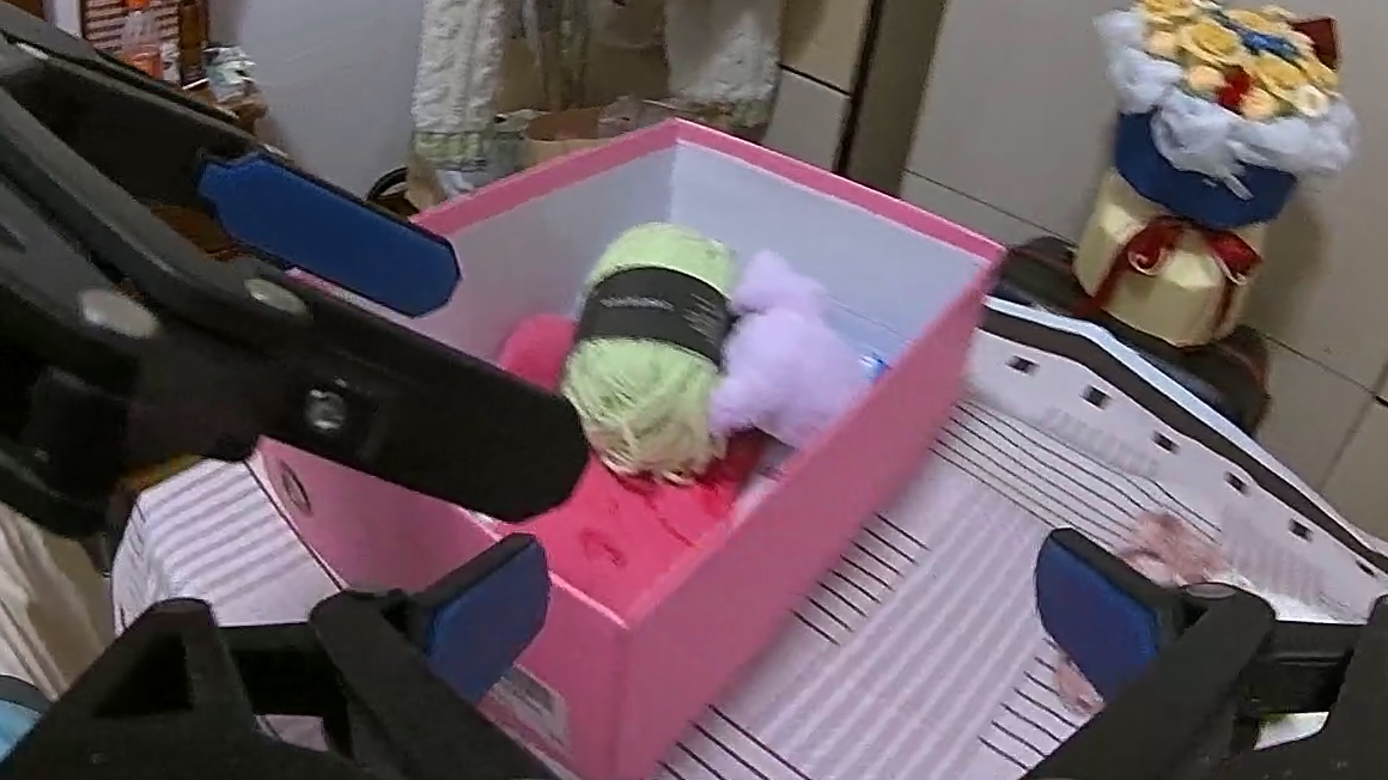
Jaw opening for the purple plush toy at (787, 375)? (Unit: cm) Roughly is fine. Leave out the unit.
6
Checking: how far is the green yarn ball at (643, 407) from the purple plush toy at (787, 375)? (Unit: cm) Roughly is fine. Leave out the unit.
6
